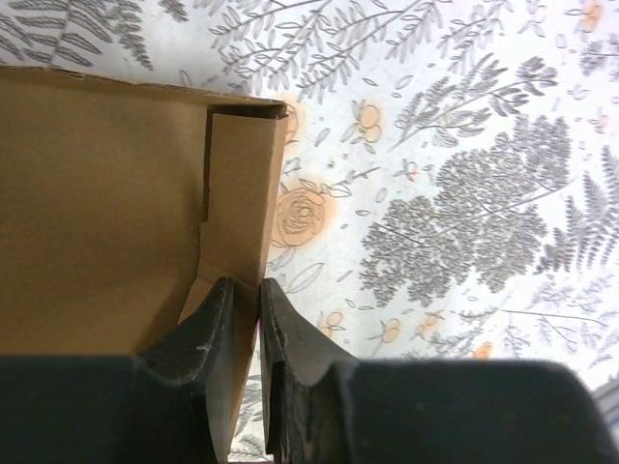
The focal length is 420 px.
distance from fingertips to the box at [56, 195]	0.071 meters
